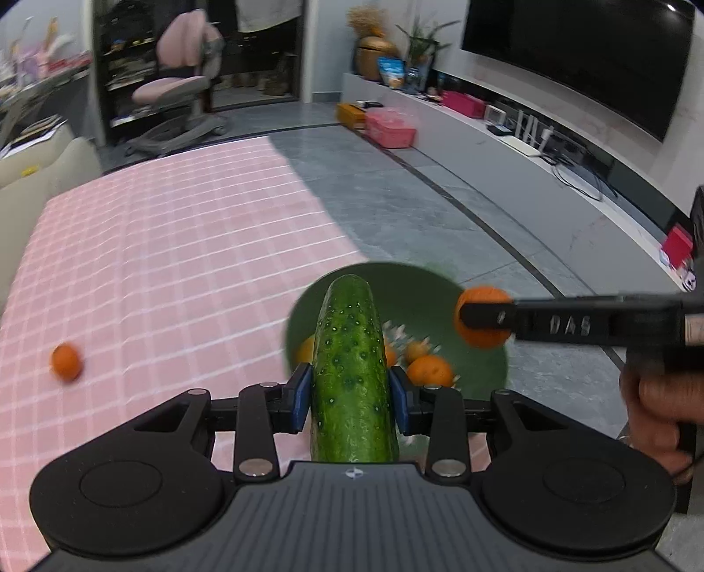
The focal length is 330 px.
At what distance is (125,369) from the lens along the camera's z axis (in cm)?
29.1

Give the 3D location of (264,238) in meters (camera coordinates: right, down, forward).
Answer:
(-0.132, -0.083, 0.463)

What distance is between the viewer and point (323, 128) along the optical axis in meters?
1.96

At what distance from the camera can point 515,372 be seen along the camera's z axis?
812mm

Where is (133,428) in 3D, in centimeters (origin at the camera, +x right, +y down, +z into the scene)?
(-5.7, 3.4, 6.6)

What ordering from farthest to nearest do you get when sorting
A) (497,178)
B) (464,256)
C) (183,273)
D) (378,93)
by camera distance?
1. (378,93)
2. (497,178)
3. (464,256)
4. (183,273)

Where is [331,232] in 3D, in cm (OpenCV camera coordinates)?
(-3.5, -9.3, 48.7)

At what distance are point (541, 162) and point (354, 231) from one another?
2.950 ft

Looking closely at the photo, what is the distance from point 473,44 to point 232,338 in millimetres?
1849

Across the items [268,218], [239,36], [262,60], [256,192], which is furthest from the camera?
[262,60]

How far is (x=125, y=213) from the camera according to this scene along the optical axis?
48.4cm

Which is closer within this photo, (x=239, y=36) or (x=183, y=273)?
(x=183, y=273)

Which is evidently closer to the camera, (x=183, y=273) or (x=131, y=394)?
(x=131, y=394)

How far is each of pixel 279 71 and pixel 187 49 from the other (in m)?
1.75

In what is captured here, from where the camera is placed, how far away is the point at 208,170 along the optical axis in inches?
23.81

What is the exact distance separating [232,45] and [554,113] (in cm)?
294.2

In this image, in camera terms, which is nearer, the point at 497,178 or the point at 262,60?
the point at 497,178

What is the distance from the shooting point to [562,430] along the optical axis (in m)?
0.06

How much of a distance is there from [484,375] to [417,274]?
12.0 cm

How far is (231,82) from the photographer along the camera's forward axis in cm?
289.6

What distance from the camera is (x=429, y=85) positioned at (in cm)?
179.1

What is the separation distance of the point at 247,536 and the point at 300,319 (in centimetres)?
24.2

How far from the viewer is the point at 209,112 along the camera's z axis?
1.77 metres
